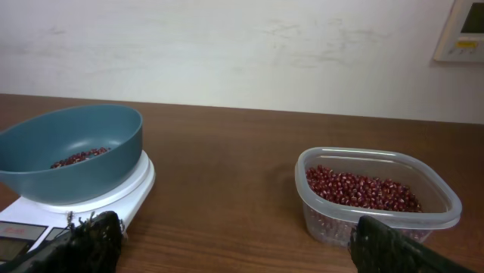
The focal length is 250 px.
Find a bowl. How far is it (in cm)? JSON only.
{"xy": [68, 178], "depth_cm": 24.5}
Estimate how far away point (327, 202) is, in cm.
24.2
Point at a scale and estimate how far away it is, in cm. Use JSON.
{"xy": [113, 201], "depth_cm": 29.9}
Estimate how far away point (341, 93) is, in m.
0.58
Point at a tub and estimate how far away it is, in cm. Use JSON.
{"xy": [332, 220], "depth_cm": 24.9}
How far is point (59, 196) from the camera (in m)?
0.26
